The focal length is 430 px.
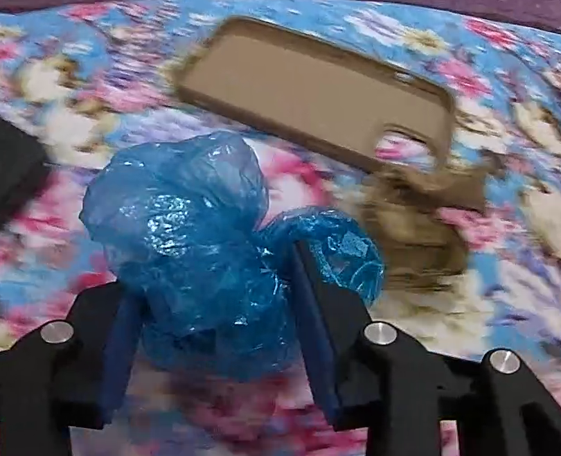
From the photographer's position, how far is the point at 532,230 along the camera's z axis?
18.2cm

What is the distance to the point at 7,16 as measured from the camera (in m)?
0.26

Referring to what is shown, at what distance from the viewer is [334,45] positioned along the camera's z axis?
22.8cm

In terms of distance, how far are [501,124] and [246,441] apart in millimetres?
208

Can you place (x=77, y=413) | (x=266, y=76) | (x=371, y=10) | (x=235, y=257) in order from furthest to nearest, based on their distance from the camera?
(x=371, y=10) > (x=266, y=76) > (x=235, y=257) > (x=77, y=413)

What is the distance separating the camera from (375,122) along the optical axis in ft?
0.69

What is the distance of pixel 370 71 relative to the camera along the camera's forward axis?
0.23m

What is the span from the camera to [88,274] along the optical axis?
0.496ft

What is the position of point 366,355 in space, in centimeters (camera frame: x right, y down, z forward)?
(1.7, 2.5, 7.9)

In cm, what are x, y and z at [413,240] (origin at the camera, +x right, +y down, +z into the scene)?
(4.8, 0.6, 15.0)

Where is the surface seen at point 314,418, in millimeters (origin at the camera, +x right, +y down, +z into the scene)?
(13, 64, 132)

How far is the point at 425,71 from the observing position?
235 mm

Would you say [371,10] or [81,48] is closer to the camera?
[81,48]

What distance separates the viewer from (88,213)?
114 mm

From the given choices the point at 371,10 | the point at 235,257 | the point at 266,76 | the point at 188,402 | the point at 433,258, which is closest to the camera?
the point at 235,257

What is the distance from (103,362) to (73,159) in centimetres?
13.7

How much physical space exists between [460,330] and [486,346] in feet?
0.04

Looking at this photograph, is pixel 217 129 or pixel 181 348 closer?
pixel 181 348

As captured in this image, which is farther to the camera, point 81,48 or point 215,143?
point 81,48

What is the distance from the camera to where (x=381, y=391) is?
0.236 feet

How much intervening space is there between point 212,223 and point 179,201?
0.01 meters

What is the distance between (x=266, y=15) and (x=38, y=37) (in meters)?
0.16

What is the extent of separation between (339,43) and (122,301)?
0.685ft
